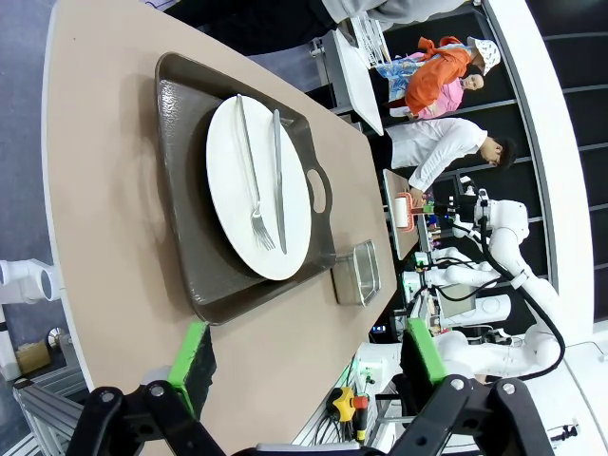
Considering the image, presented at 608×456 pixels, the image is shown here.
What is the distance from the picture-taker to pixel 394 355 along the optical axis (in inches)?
43.54

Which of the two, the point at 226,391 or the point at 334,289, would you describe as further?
the point at 334,289

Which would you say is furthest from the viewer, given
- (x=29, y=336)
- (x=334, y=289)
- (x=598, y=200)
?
(x=598, y=200)

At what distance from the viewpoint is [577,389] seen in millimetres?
2588

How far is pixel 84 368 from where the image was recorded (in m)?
0.214

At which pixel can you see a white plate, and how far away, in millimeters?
(223, 190), 382 millimeters

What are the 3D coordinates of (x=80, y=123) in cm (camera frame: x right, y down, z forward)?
(-18.7, -9.3, 23.7)

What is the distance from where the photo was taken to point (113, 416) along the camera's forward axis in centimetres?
8.0

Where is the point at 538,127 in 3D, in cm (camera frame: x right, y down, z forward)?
(286.8, -128.8, 339.1)

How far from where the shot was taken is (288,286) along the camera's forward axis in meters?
0.475

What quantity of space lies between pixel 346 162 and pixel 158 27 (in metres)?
0.657

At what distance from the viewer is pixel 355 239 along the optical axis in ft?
2.903

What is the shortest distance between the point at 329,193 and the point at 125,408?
1.927ft

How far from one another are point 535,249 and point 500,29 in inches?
113.21

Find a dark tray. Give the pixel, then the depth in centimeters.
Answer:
(176, 142), 34.1 centimeters

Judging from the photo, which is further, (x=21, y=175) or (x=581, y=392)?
(x=581, y=392)

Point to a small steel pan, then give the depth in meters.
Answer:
(356,275), 0.654 meters

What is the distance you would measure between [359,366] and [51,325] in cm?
109.2

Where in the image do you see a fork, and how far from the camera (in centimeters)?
[258, 222], 44.4 centimeters

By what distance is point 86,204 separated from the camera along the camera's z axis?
23.9 centimetres

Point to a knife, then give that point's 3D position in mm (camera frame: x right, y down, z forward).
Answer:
[278, 185], at (-36, -70, 505)

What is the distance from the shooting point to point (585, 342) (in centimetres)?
343.7
